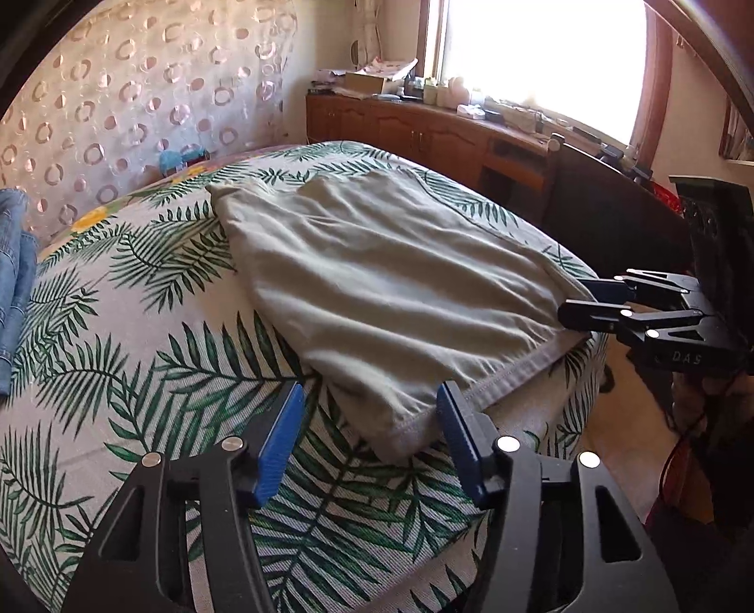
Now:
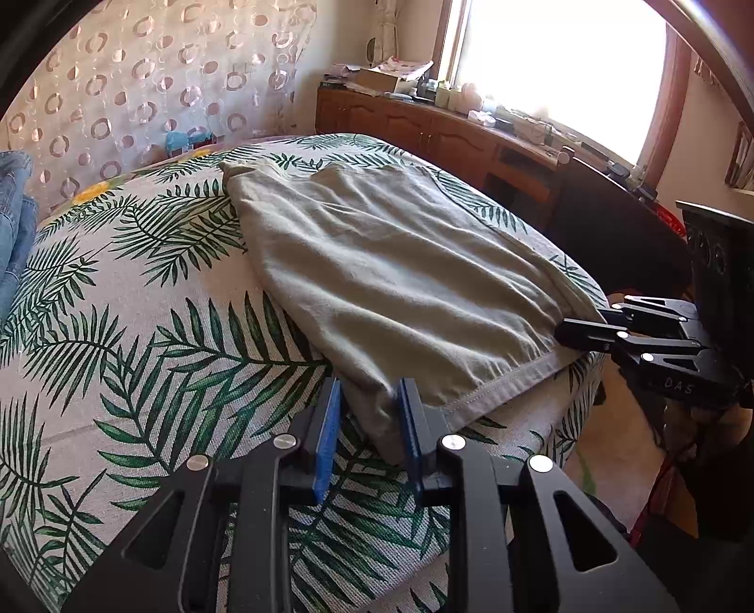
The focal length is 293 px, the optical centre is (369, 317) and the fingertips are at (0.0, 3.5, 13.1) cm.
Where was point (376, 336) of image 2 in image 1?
[364, 346]
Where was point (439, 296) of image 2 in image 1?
[426, 300]
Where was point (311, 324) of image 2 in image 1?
[299, 340]
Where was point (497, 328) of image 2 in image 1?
[487, 328]
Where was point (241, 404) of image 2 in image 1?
[237, 420]
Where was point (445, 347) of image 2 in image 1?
[435, 351]
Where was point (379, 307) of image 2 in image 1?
[366, 316]
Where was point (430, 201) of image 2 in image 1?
[416, 203]
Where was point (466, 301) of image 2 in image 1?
[454, 303]
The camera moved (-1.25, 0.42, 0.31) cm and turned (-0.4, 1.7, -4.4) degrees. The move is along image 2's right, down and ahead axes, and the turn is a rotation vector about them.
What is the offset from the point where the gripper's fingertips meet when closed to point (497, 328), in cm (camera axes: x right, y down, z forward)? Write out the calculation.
In image 1: (487, 328)
Lens distortion: too large to triangulate
Estimated depth ≈ 15.1 cm
Right of the camera ≈ 7.1 cm
Down from the camera ≈ 0.6 cm
Offset = (right, down, depth) - fingertips = (7.1, 0.6, 15.1) - (0.0, 3.5, 13.1) = (7.1, -2.9, 2.0) cm
Between the fingers? no
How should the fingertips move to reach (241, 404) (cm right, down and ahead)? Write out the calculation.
In image 1: (237, 420)
Lens distortion: too large to triangulate
Estimated depth ≈ 11.6 cm
Right of the camera ≈ -5.7 cm
Down from the camera ≈ 3.8 cm
Offset = (right, down, depth) - fingertips = (-5.7, 3.8, 11.6) - (0.0, 3.5, 13.1) = (-5.7, 0.3, -1.5) cm
Between the fingers? no
